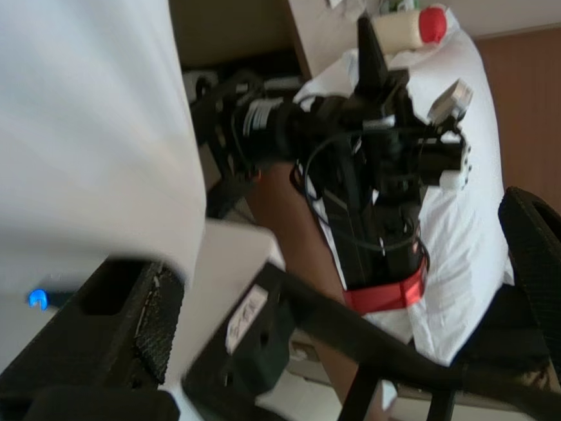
Judging by eye, point (248, 299) is twenty-five centimetres from the camera.
Between point (371, 218) and point (469, 257), the one that comes first in depth is point (371, 218).
Judging by eye, point (439, 46) is eighty-five centimetres from the camera.
The range from the camera to point (441, 53) is eighty-three centimetres.
